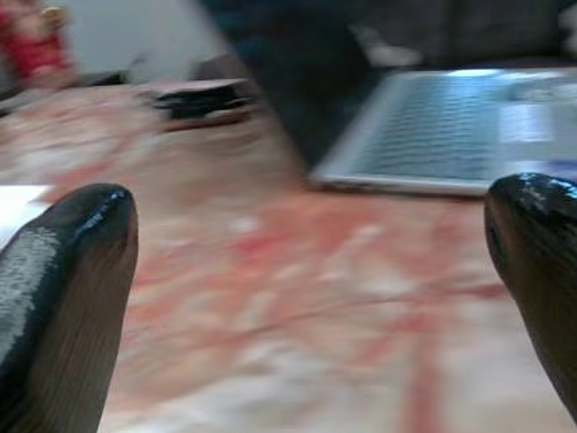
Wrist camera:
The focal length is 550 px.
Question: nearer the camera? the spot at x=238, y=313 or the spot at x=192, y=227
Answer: Of the spot at x=238, y=313 and the spot at x=192, y=227, the camera is closer to the spot at x=238, y=313.

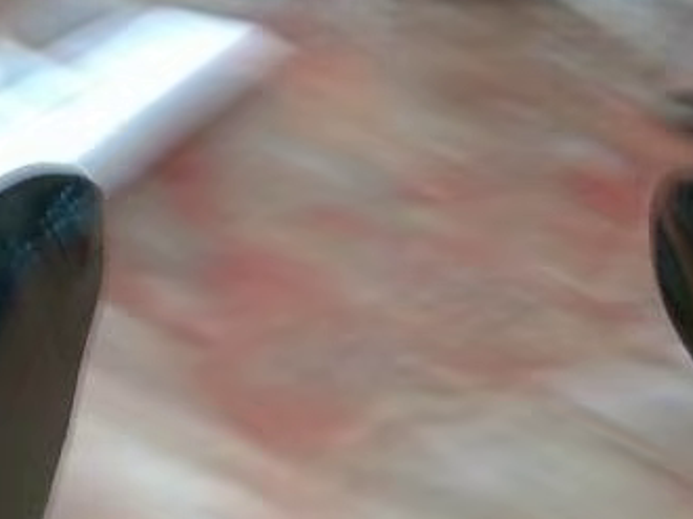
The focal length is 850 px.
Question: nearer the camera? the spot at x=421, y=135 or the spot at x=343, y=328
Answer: Of the spot at x=421, y=135 and the spot at x=343, y=328, the camera is closer to the spot at x=343, y=328.

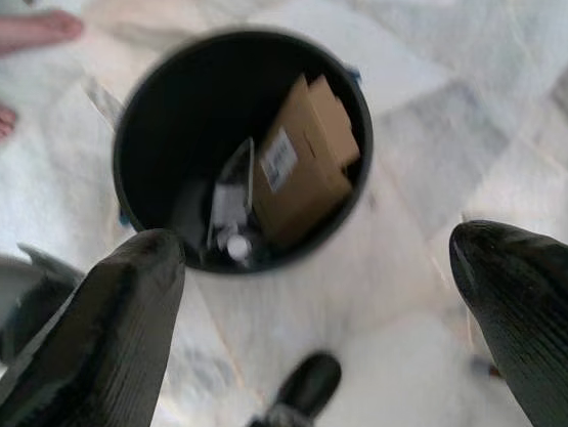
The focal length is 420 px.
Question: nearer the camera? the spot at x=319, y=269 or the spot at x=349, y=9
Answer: Of the spot at x=319, y=269 and the spot at x=349, y=9, the camera is closer to the spot at x=319, y=269.

